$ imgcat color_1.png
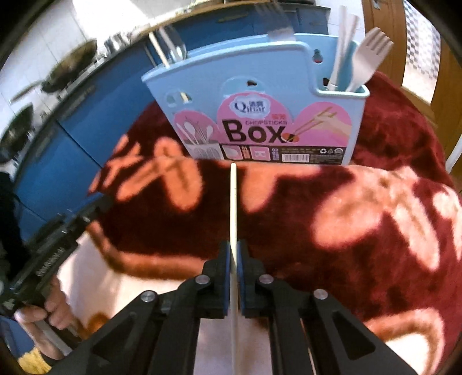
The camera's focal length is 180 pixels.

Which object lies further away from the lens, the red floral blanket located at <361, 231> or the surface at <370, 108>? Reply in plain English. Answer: Between the red floral blanket located at <361, 231> and the surface at <370, 108>, the one lying at greater depth is the surface at <370, 108>.
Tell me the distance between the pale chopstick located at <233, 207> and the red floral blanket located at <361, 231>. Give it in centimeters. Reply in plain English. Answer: The actual distance between the pale chopstick located at <233, 207> and the red floral blanket located at <361, 231> is close to 10.3 cm.
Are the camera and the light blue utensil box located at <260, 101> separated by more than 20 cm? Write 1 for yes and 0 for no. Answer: 0
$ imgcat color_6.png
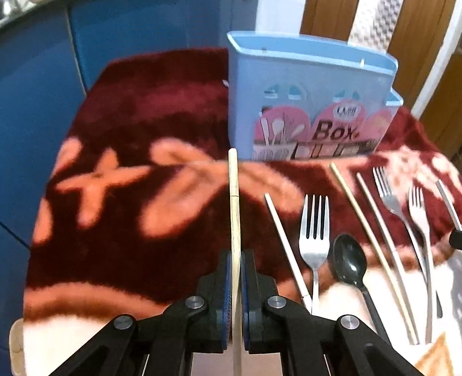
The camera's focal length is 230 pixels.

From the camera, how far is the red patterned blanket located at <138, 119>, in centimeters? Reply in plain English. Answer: The image puts the red patterned blanket located at <138, 119> at a depth of 25.8 cm.
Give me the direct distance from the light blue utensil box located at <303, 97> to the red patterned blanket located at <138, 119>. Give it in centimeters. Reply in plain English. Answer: The Euclidean distance from the light blue utensil box located at <303, 97> to the red patterned blanket located at <138, 119> measures 19.1 cm.
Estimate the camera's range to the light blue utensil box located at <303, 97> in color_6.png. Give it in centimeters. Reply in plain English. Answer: The light blue utensil box located at <303, 97> in color_6.png sits 17.3 cm from the camera.
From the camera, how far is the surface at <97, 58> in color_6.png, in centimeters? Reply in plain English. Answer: Seen from the camera, the surface at <97, 58> in color_6.png lies at a depth of 45.7 cm.
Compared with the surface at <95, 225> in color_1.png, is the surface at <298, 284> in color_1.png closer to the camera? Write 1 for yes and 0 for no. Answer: 1
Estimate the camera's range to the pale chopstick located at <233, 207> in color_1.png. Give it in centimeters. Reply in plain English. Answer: Along the camera's viewing axis, the pale chopstick located at <233, 207> in color_1.png is 13.3 cm out.
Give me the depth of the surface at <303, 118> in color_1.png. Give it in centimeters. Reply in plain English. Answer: The depth at the surface at <303, 118> in color_1.png is 11.5 cm.
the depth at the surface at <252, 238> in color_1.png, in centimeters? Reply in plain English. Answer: The surface at <252, 238> in color_1.png has a depth from the camera of 13.1 cm.
